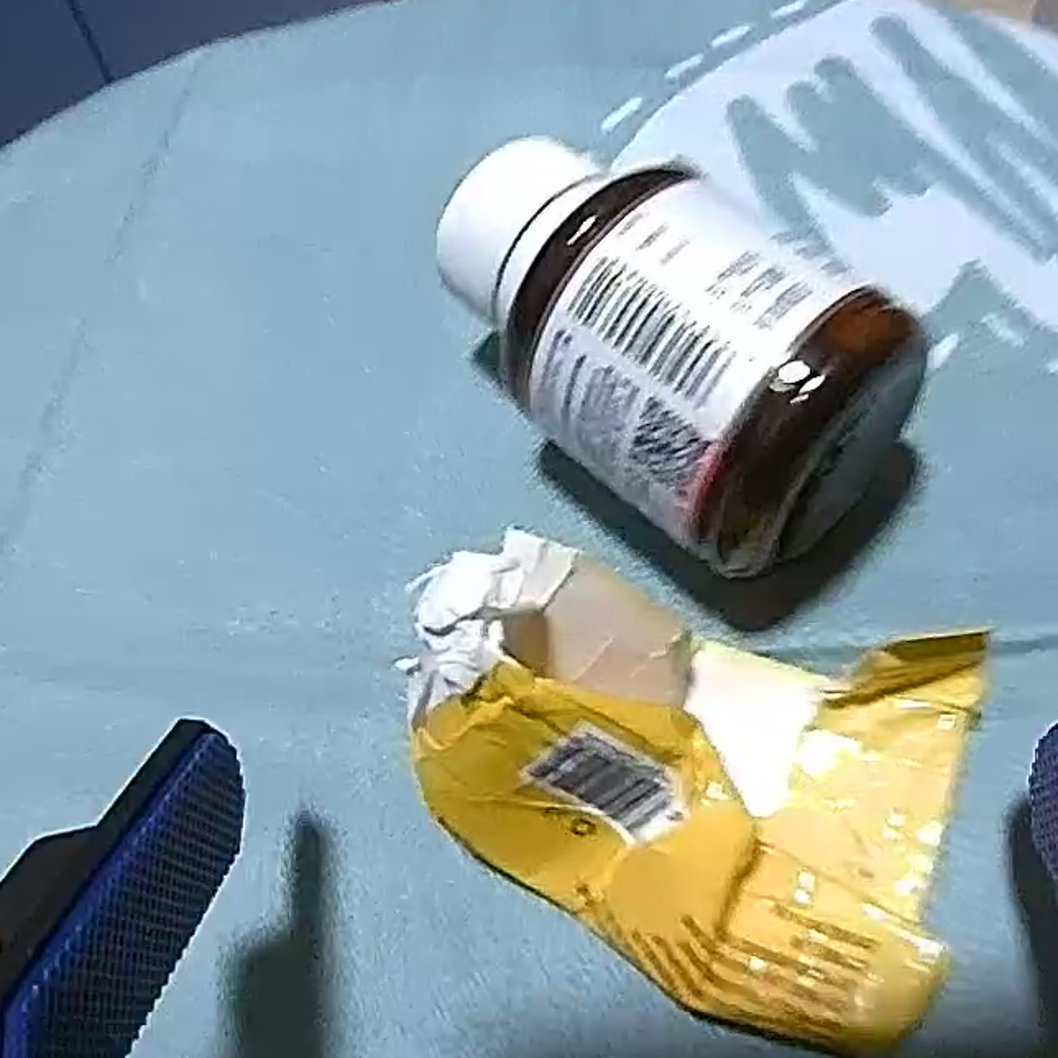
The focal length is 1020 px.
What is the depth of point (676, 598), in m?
0.148
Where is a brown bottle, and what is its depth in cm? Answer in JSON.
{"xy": [733, 383], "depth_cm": 11.7}
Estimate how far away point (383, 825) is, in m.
0.133
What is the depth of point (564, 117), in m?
0.201
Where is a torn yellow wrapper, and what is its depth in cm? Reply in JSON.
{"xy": [779, 917], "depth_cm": 11.3}
